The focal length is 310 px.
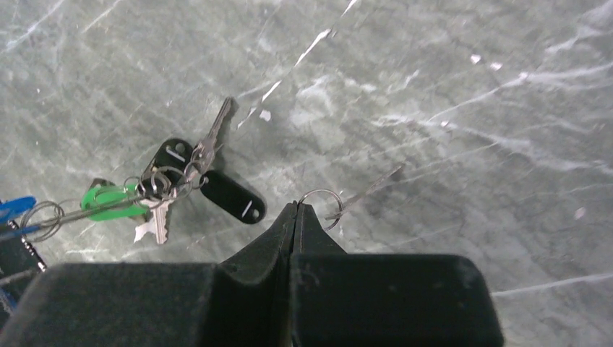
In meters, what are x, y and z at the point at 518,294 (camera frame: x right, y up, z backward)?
(0.112, -0.067, -0.169)

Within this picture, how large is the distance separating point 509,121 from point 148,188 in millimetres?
224

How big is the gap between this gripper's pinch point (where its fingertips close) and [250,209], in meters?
0.070

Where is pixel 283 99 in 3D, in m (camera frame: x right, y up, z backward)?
(-0.018, 0.045, -0.195)

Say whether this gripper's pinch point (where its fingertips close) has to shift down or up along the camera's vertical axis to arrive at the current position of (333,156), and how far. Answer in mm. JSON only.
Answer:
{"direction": "up", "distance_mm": 28}

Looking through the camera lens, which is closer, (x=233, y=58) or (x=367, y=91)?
(x=367, y=91)

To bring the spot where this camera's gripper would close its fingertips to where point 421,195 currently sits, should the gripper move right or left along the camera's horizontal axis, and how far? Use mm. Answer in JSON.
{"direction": "right", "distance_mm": 68}

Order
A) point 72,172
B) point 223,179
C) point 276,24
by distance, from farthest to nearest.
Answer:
point 72,172 > point 223,179 > point 276,24

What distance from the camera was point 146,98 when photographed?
0.742ft

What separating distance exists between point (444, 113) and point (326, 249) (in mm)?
118

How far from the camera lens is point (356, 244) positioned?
0.193 metres

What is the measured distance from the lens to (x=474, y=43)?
6.29 inches

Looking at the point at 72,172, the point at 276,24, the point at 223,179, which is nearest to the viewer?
the point at 276,24

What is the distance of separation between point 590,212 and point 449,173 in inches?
2.71

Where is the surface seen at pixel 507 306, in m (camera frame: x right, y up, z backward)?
(0.108, -0.074, -0.171)

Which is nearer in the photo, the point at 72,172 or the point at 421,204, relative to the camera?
the point at 421,204

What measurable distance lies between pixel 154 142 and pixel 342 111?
0.141 meters

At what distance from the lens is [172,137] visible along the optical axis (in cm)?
22.3

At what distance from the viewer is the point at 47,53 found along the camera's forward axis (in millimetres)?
250

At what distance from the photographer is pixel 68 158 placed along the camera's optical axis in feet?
0.848

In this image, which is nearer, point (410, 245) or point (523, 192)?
point (523, 192)

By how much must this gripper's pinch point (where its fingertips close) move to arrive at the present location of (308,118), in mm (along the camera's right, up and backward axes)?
(3, 52, -42)

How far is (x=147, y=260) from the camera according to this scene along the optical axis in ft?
0.809

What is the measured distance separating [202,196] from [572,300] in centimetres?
22.7

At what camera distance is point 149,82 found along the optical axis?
0.223 m

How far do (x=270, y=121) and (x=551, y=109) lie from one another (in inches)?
5.97

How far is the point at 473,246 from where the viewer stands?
0.173m
